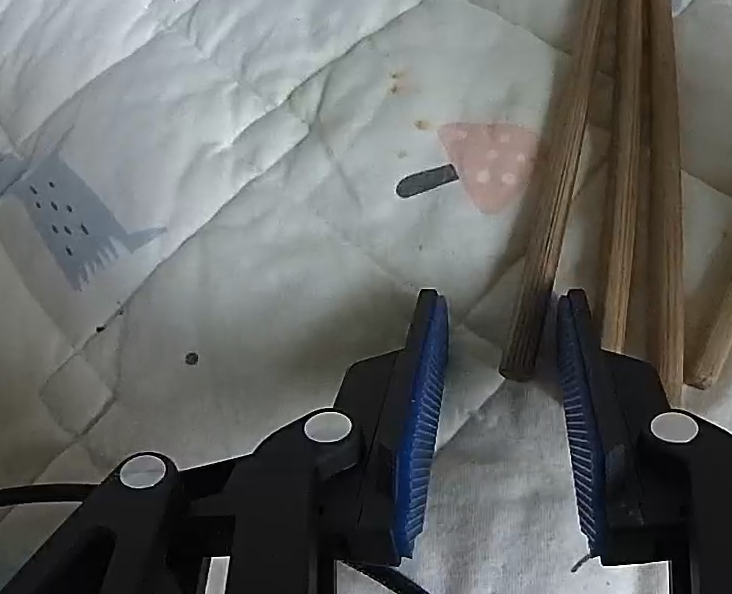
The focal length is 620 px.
Question: I want to know how far the point at (175, 380) is from the point at (422, 328). Use cm. Roughly is fine.
Answer: 6 cm.

Question: distance from camera to the point at (494, 148)? Use cm. Roughly is fine.
Answer: 14 cm.

Question: Can you tell how far the point at (175, 380) is from the camera? Use cm. Roughly is fine.
Answer: 13 cm.

Question: Are the camera and the point at (422, 328) less than 20 cm apart? Write 1 for yes and 0 for no.
Answer: 1

Question: How far back is the point at (212, 24) relative to the point at (295, 342), as seen by the camera? Use cm. Roughly is fine.
Answer: 4 cm.

Question: From this vantage point, how far off is the point at (576, 414)? Use cm. Roughly is fine.
Answer: 9 cm.

Question: What distance separates the point at (122, 278) from the camera? Use cm. Roughly is fine.
Answer: 14 cm.

